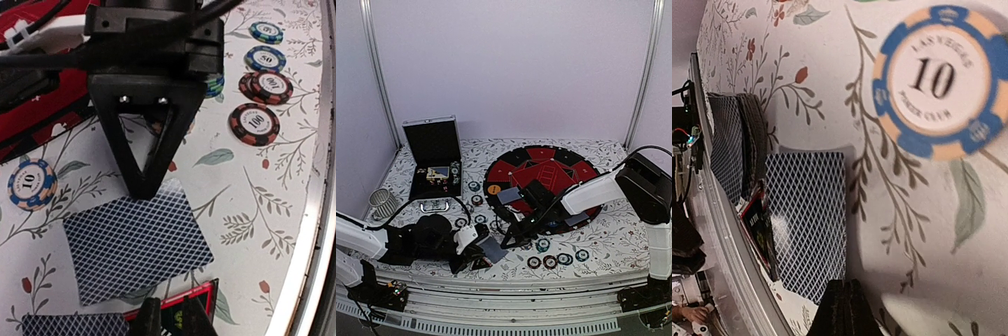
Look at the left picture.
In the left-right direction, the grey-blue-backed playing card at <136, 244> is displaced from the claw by 0.9in left.
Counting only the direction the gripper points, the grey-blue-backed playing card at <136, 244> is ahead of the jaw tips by 2.4in.
